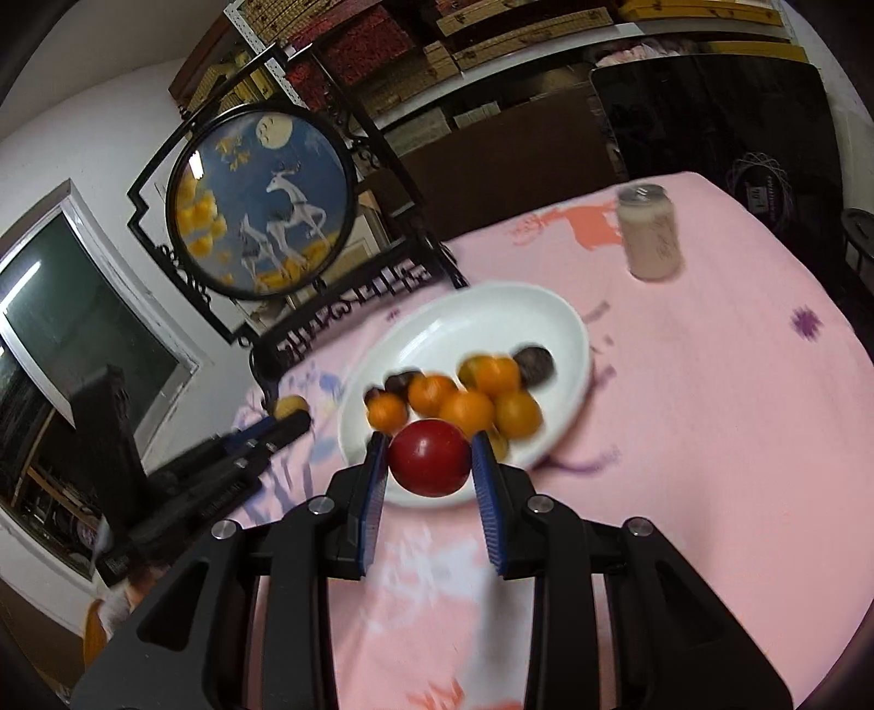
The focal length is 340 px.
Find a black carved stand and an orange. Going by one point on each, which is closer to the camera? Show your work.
Black carved stand: pixel (417, 260), depth ≈ 49.3 cm
Orange: pixel (468, 410), depth ≈ 23.3 cm
Comparison: 23.3 < 49.3
Closer to the camera: orange
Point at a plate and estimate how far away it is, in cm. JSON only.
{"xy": [496, 317], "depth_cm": 36.6}
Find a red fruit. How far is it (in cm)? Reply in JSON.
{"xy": [429, 457], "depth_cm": 11.6}
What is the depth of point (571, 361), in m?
0.265
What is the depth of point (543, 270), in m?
0.403
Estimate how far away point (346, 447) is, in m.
0.311
